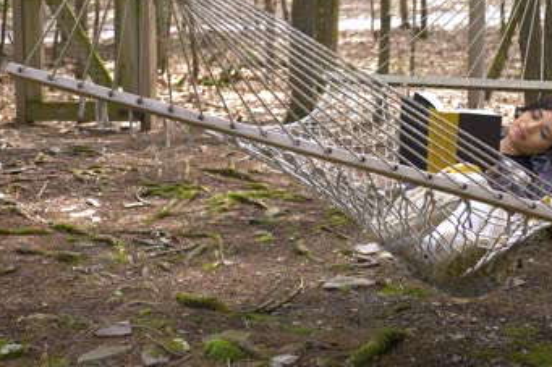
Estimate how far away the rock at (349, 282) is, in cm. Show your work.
Endpoints: (323, 282), (376, 282)
Actual span ~ 16.1 cm
Span in the image = 376 - 323 = 53 px
Focal length ~ 1020 px
Distance = focal length * actual span / span in the image = 1020 * 16.1 / 53 = 309.8 cm
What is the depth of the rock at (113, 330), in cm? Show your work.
Endpoints: (94, 332), (132, 328)
Actual span ~ 9.8 cm
Span in the image = sqrt((132 - 94)**2 + (332 - 328)**2) = 38 px
Distance = focal length * actual span / span in the image = 1020 * 9.8 / 38 = 263.1 cm
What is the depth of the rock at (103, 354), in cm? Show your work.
Endpoints: (76, 362), (130, 346)
Actual span ~ 13.5 cm
Span in the image = sqrt((130 - 76)**2 + (362 - 346)**2) = 56 px
Distance = focal length * actual span / span in the image = 1020 * 13.5 / 56 = 245.9 cm
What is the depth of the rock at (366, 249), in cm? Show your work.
Endpoints: (354, 250), (380, 247)
Actual span ~ 9.0 cm
Span in the image = sqrt((380 - 354)**2 + (250 - 247)**2) = 26 px
Distance = focal length * actual span / span in the image = 1020 * 9.0 / 26 = 353.1 cm
